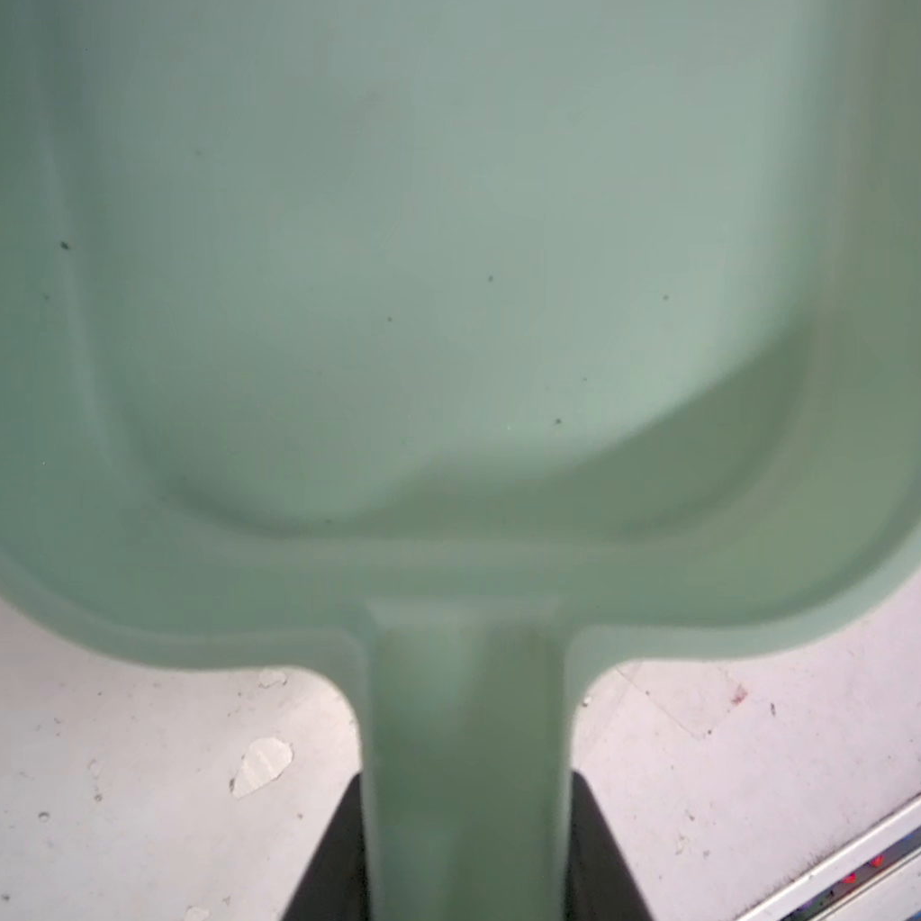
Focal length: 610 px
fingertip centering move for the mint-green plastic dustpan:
3 millimeters to the left, then 62 millimeters up.
